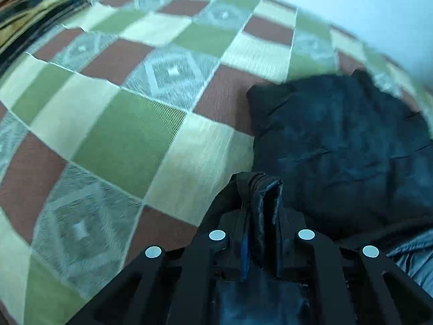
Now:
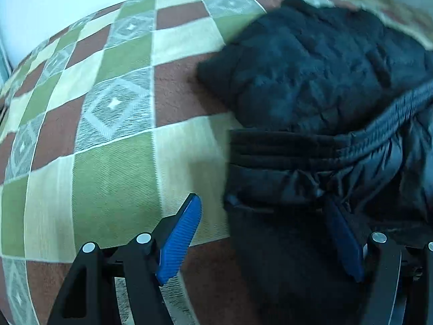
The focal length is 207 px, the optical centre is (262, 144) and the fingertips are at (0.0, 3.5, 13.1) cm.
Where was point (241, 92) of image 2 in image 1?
[269, 129]
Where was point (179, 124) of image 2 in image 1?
[210, 121]
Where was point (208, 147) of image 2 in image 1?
[217, 154]
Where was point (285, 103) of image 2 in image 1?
[294, 159]
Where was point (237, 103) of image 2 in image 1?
[260, 136]
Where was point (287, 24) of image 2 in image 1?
[344, 95]
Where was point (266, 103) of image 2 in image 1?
[280, 150]
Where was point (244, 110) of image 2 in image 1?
[260, 145]
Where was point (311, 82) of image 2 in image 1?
[324, 156]
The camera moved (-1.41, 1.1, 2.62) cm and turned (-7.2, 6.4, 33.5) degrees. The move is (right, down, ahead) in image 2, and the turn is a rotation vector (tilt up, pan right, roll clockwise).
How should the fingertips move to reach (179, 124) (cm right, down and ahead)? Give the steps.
In image 1: (210, 121)
Lens distortion: too large to triangulate
Depth ≈ 17.5 cm
Right of the camera ≈ -7.5 cm
Down from the camera ≈ -1.9 cm
Offset = (right, down, depth) - fingertips = (-7.5, -1.9, 17.5) - (0.0, 3.5, 13.1) = (-7.5, -5.4, 4.4) cm
Would closing now pinch that exact spot? no
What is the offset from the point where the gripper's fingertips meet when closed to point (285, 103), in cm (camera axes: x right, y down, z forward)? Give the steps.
In image 1: (294, 159)
Lens distortion: small
With the camera's turn undone = (294, 159) rotated by (7.2, -6.4, -33.5) degrees = (268, 121)
Disparity in y = 121 - 103 = 18 px
Pixels from centre = 121 - 144 = -23 px
Depth = (focal length * move down - pixels from centre * move ahead) / disparity = (207 * 1.1 - (-23) * 2.62) / 18 = (227.7 - (-60.26)) / 18 = 287.96 / 18 = 16.0 cm
Right of the camera = (x - centre x) * depth / focal length = (285 - 262) * 16.0 / 207 = 1.8 cm
Down from the camera = (y - centre y) * depth / focal length = (103 - 144) * 16.0 / 207 = -3.2 cm
Offset = (right, down, depth) - fingertips = (1.8, -3.2, 16.0) - (0.0, 3.5, 13.1) = (1.8, -6.7, 2.9) cm
Would closing now pinch that exact spot? no
